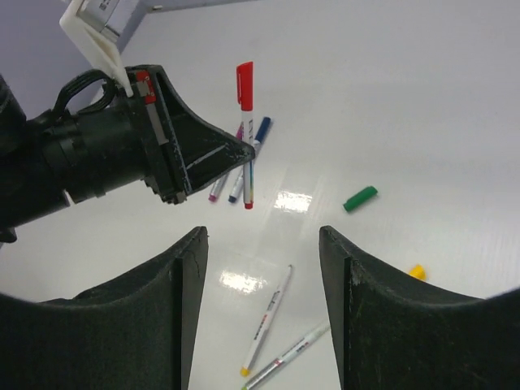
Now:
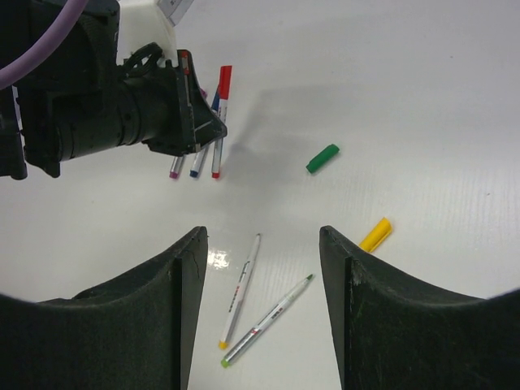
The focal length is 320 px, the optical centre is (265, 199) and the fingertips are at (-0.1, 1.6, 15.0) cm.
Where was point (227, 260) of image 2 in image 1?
[256, 287]
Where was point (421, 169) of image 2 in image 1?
[459, 219]
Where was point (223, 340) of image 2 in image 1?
[246, 366]
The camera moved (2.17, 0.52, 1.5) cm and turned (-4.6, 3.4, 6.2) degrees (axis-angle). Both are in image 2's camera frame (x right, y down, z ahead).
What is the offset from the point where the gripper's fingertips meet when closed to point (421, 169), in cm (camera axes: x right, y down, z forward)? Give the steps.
In image 1: (459, 219)
Lens distortion: small
Corrected for the turn = (459, 219) rotated by (4.6, -3.4, -6.2) degrees = (434, 174)
Shift in x = 434 - 421 = 13 px
Pixels from centre = 434 - 265 = 169 px
Depth = (focal length × move right - pixels from centre × move ahead) / shift = (320 × 2.17 - 169 × 1.5) / 13 = (694.4 - 253.5) / 13 = 440.9 / 13 = 33.9 cm
Right of the camera = (x - centre x) × depth / focal length = (421 - 265) × 33.9 / 320 = 16.5 cm
Down from the camera = (y - centre y) × depth / focal length = (169 - 199) × 33.9 / 320 = -3.2 cm
From the fingertips = (right, down, depth) - fingertips = (16.5, -3.2, 33.9) - (-0.1, 1.6, 15.0) = (16.6, -4.8, 18.9) cm
Between the fingers? no
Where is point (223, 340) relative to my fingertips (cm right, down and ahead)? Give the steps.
In image 1: (246, 366)
Lens distortion: small
Corrected for the turn = (246, 366) rotated by (4.6, -3.4, -6.2) degrees = (244, 337)
Shift in x = 244 - 223 = 21 px
Pixels from centre = 244 - 265 = -21 px
Depth = (focal length × move right - pixels from centre × move ahead) / shift = (320 × 2.17 - (-21) × 1.5) / 21 = (694.4 - (-31.5)) / 21 = 725.9 / 21 = 34.6 cm
Right of the camera = (x - centre x) × depth / focal length = (223 - 265) × 34.6 / 320 = -4.5 cm
Down from the camera = (y - centre y) × depth / focal length = (340 - 199) × 34.6 / 320 = 15.2 cm
From the fingertips = (right, down, depth) - fingertips = (-4.5, 15.2, 34.6) - (-0.1, 1.6, 15.0) = (-4.4, 13.6, 19.6) cm
Between the fingers? no
